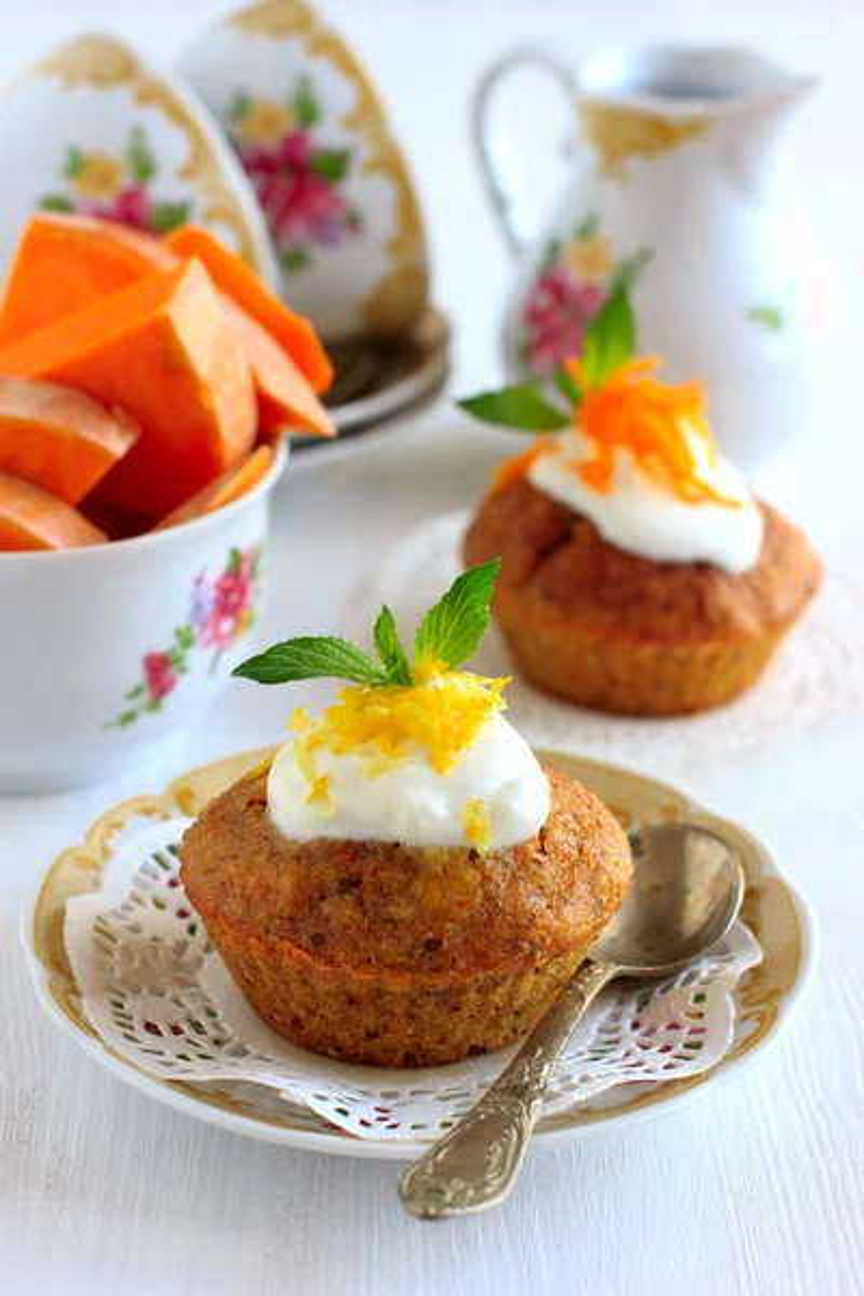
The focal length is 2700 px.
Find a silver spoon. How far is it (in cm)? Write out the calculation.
Location: (625, 949)
Edge pixels: (422, 1217), (720, 841)
Size in pixels = sqrt((720 - 422)^2 + (1217 - 841)^2) = 480 px
True size: about 8.8 cm
Distance from the camera = focal length * true size / size in pixels = 2700 * 8.8 / 480 = 49.5 cm
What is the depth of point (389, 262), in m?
0.777
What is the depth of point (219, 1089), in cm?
45.8
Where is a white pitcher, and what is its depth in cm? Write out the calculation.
Location: (675, 232)
Edge pixels: (592, 55), (774, 452)
Size in pixels = sqrt((774 - 592)^2 + (452 - 55)^2) = 437 px
True size: about 11.5 cm
Distance from the camera = focal length * true size / size in pixels = 2700 * 11.5 / 437 = 71.1 cm
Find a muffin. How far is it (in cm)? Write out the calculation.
Location: (402, 871)
Edge pixels: (182, 880), (631, 862)
Size in pixels = sqrt((631 - 182)^2 + (880 - 862)^2) = 449 px
True size: about 7.8 cm
Distance from the camera = focal length * true size / size in pixels = 2700 * 7.8 / 449 = 46.9 cm
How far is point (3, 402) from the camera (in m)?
0.544
